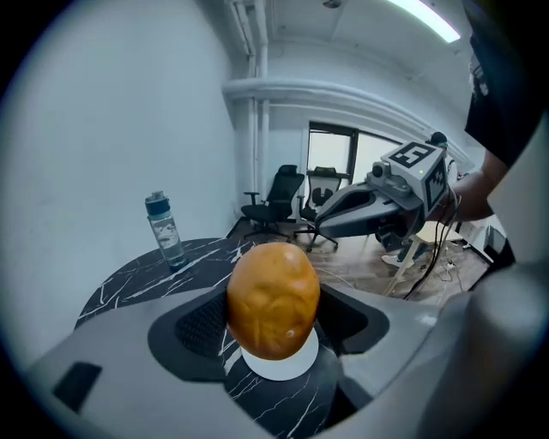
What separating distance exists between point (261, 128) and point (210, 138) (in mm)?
791

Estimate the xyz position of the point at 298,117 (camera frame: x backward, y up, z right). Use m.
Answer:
(-1.614, 1.535, 0.367)

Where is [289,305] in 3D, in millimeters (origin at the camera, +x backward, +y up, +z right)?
(-60, -44, 8)

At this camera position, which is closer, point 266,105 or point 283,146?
point 266,105

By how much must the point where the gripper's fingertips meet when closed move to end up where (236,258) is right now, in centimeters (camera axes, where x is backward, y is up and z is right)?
(-34.4, -8.4, -14.3)

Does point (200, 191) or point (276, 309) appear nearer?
point (276, 309)

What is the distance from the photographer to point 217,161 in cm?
132.5

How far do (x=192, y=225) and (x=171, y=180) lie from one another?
0.417 meters

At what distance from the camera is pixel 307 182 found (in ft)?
6.686

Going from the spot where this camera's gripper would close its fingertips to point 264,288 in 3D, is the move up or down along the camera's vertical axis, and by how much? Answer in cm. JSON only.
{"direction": "up", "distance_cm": 1.8}

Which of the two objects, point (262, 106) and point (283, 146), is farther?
point (283, 146)

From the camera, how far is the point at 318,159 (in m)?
2.038

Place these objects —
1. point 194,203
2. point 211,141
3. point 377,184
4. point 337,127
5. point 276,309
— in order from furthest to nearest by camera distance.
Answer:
point 337,127 → point 211,141 → point 194,203 → point 377,184 → point 276,309

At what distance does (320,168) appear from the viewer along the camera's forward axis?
192.9 centimetres

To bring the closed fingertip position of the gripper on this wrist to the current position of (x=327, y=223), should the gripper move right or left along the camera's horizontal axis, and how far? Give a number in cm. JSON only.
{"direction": "right", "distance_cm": 5.3}

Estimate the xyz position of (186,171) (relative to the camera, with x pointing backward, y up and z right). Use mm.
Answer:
(-868, 384, -676)

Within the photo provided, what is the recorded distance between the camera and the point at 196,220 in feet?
3.485

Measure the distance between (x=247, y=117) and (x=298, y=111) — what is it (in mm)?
762

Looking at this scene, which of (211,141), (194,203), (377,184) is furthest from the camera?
(211,141)

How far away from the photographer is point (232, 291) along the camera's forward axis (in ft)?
0.239

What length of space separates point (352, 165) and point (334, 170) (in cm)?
54.1

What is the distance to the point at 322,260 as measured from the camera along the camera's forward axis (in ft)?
4.850

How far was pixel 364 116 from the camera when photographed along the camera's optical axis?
1.459 meters

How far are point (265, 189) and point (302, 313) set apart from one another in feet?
6.184

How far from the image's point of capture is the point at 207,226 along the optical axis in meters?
1.240

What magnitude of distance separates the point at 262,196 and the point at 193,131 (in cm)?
122.7

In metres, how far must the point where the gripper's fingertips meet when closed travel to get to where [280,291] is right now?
0.051
